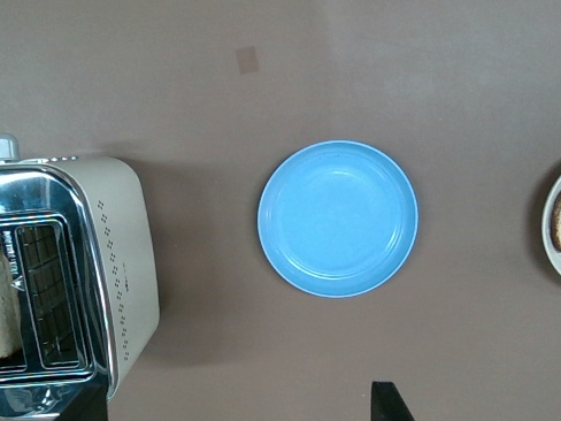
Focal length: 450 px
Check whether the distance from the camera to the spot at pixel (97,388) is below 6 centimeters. No
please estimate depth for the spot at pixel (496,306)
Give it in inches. I'd estimate 23.6 inches.
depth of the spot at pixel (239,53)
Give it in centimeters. The depth is 54.6 centimeters.
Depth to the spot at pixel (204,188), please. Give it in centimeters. It's 57.1 centimeters away.
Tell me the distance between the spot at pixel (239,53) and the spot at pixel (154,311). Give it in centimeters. About 33.6 centimeters, straight-line.
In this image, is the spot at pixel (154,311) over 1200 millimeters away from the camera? No
